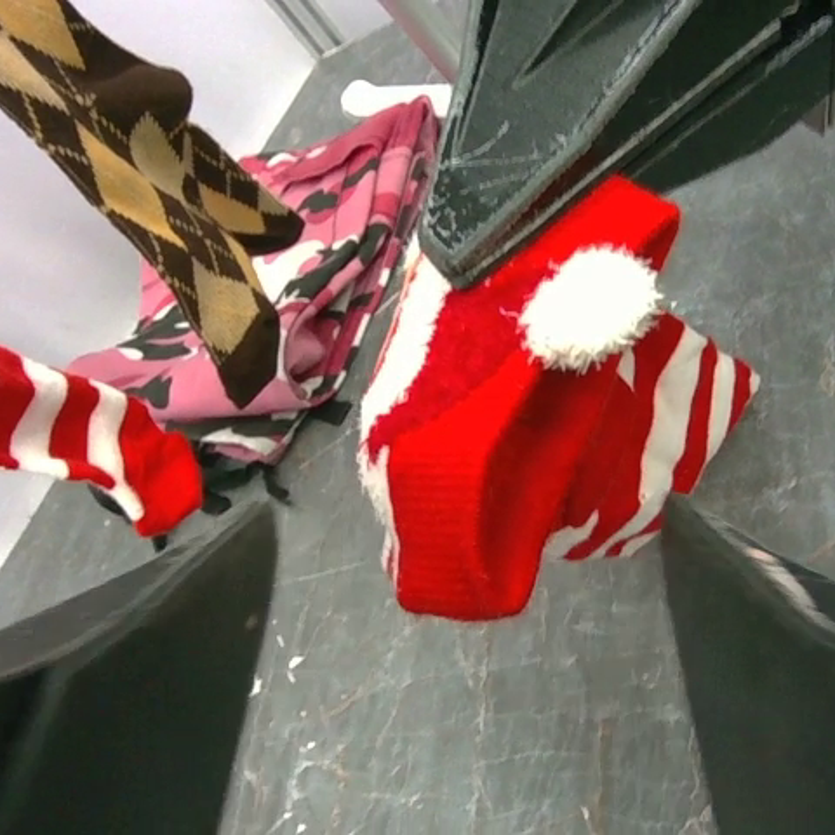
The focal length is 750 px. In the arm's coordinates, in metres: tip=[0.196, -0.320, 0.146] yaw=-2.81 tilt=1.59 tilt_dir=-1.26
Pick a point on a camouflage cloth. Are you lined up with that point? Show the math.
Camouflage cloth: pixel (350, 183)
Going straight down, the gripper lands at: (468, 514)
Error right in the picture ≈ -0.152 m
Error up in the picture ≈ 0.366 m
Picture right, in the arm's axes = (cos(yaw), sin(yaw)) = (cos(-2.81), sin(-2.81)) = (-0.946, -0.326)
Picture up, in the arm's axes = (-sin(yaw), cos(yaw)) = (0.326, -0.946)
Move = error right × picture right + error up × picture up = -0.152 × (-0.946, -0.326) + 0.366 × (0.326, -0.946) = (0.263, -0.297) m
Target = tip + move = (0.196, -0.320) + (0.263, -0.297) = (0.459, -0.617) m
Length of the move = √(0.263² + (-0.297)²) = 0.397 m
Lined up (within 0.02 m)? 0.397 ≥ 0.02, so no
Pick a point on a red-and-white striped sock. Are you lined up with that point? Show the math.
Red-and-white striped sock: pixel (44, 421)
Going straight down, the gripper lands at: (468, 514)
Error right in the picture ≈ -0.138 m
Error up in the picture ≈ 0.070 m
Picture right, in the arm's axes = (cos(yaw), sin(yaw)) = (cos(-2.81), sin(-2.81)) = (-0.946, -0.326)
Picture up, in the arm's axes = (-sin(yaw), cos(yaw)) = (0.326, -0.946)
Move = error right × picture right + error up × picture up = -0.138 × (-0.946, -0.326) + 0.070 × (0.326, -0.946) = (0.153, -0.021) m
Target = tip + move = (0.196, -0.320) + (0.153, -0.021) = (0.349, -0.341) m
Length of the move = √(0.153² + (-0.021)²) = 0.154 m
Lined up (within 0.02 m)? 0.154 ≥ 0.02, so no
